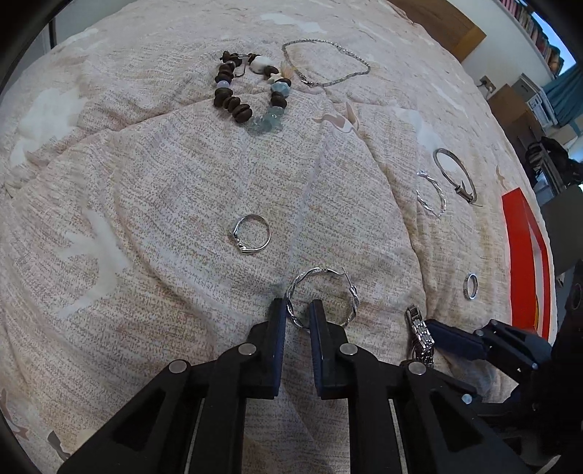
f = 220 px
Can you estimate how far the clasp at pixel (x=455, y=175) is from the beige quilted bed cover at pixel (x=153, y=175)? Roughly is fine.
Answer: 25 centimeters.
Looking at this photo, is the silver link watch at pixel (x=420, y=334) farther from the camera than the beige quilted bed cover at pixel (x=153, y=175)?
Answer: Yes.
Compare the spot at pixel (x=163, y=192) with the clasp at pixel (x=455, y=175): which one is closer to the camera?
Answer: The spot at pixel (x=163, y=192).
